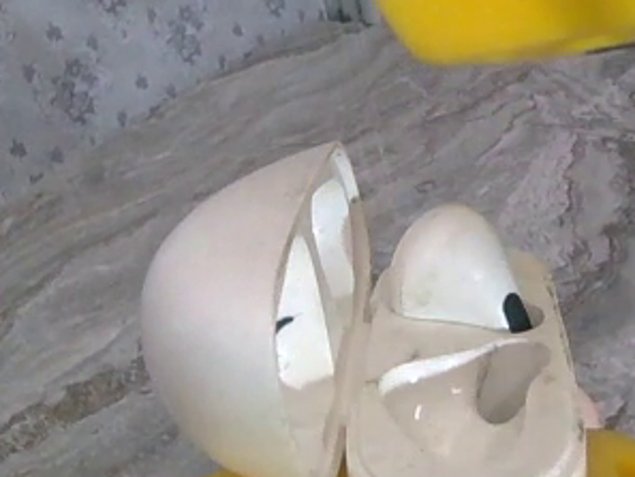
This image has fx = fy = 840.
Out of the charging case @ (460, 469) and the spot at pixel (428, 22), which is closer in?
(A) the spot at pixel (428, 22)
(B) the charging case @ (460, 469)
(B)
Find the distance between the spot at pixel (65, 120) and the charging case @ (460, 469).
(A) 6 centimeters
(B) 29 centimeters
(C) 14 centimeters
(D) 63 centimeters
(D)
Can you tell me which is farther away, the spot at pixel (146, 398) or the spot at pixel (358, 116)?
(A) the spot at pixel (358, 116)
(B) the spot at pixel (146, 398)
(A)
distance camera the spot at pixel (33, 185)
(A) 29 centimeters
(B) 61 centimeters
(B)
Find the distance between the spot at pixel (202, 105) and the camera.
(A) 67 centimeters
(B) 217 centimeters
(C) 390 centimeters
(D) 121 centimeters
(A)
What's the distance from my viewpoint to the spot at pixel (65, 120)?
(A) 30 centimeters
(B) 65 centimeters
(B)
The spot at pixel (84, 127) — depth?
(A) 13 centimeters
(B) 66 centimeters
(C) 39 centimeters
(D) 23 centimeters
(B)
